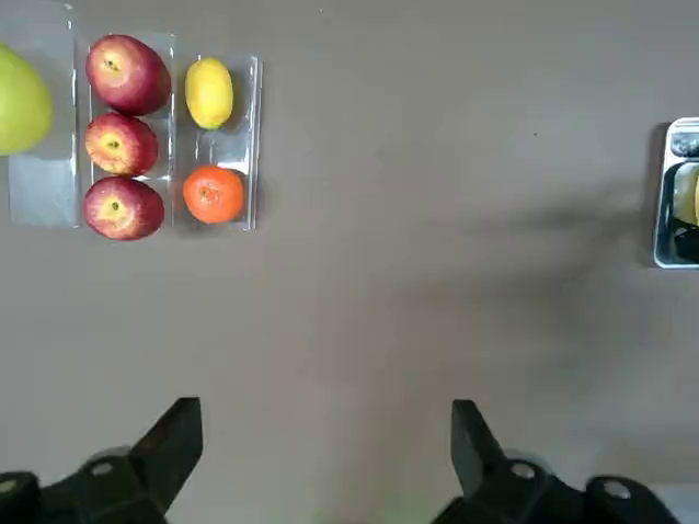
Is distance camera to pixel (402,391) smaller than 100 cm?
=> Yes
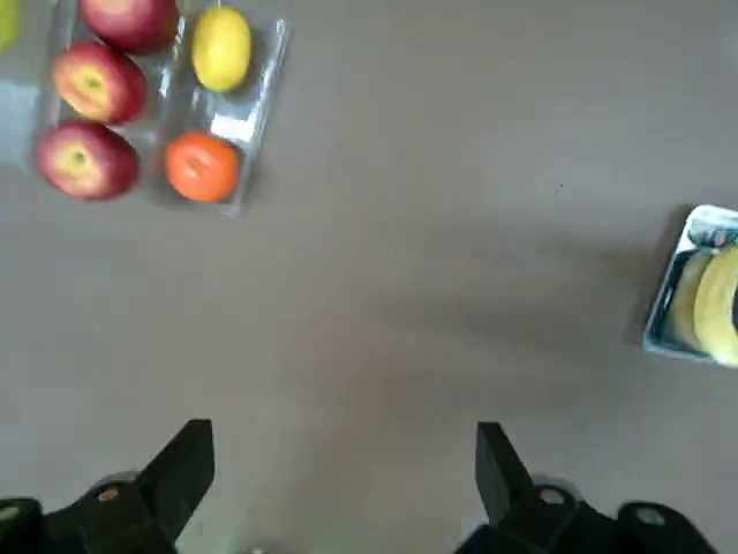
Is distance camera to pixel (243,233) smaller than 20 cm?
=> No
